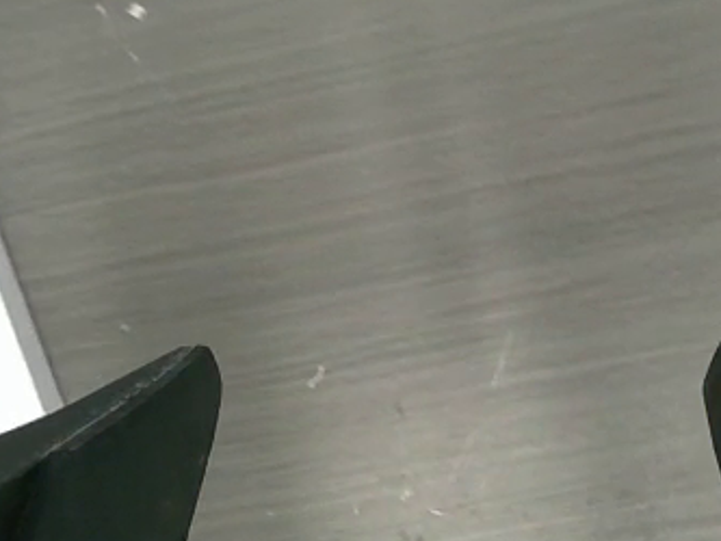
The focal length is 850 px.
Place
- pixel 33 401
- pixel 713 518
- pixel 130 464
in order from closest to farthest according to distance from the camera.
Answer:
pixel 130 464, pixel 713 518, pixel 33 401

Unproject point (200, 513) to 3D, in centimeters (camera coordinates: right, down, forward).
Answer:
(-7.8, 12.1, 43.7)

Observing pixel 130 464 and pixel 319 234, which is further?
pixel 319 234

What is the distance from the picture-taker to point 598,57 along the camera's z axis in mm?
407

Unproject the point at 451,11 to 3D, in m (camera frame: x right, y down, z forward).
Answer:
(0.046, -0.129, 0.422)

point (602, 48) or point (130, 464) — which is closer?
point (130, 464)

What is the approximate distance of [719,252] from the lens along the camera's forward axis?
393mm

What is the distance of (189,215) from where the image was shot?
444 mm

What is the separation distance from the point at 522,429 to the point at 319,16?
0.230 metres

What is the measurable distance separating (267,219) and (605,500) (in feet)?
0.710

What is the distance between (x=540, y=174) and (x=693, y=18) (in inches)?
4.25

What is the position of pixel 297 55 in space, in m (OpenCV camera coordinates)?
(-0.030, -0.109, 0.436)

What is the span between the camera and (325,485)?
1.397 ft

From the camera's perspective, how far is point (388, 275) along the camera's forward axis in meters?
0.423

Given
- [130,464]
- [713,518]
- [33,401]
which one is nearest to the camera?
[130,464]

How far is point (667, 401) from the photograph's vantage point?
1.299 feet

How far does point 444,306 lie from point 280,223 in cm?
9.2

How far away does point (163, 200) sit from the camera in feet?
1.465

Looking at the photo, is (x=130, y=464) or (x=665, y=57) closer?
(x=130, y=464)

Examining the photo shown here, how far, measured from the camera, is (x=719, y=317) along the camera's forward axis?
1.287ft

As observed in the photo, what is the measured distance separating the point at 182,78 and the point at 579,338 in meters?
0.239

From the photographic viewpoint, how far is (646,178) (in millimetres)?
401

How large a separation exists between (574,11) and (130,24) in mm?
226
